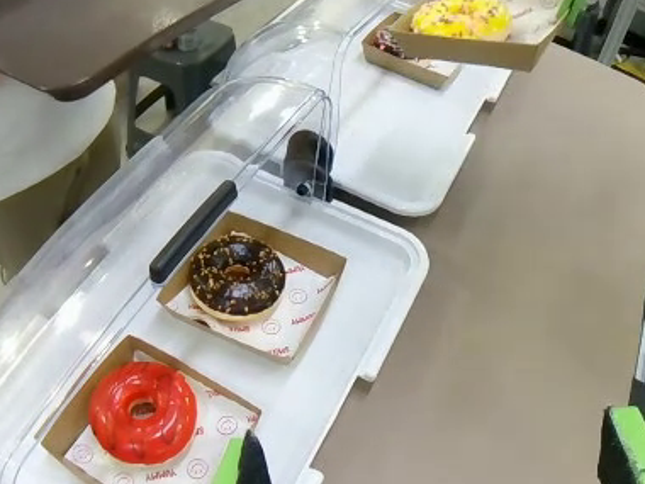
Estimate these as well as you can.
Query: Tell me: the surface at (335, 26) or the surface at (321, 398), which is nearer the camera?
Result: surface at (321, 398)
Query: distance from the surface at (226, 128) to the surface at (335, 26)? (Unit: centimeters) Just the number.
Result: 20.3
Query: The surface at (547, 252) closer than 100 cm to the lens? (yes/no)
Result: yes
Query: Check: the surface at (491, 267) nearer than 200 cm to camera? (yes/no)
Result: yes
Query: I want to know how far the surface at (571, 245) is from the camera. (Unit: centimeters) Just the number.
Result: 70.5
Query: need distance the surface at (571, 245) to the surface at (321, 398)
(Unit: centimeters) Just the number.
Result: 37.1
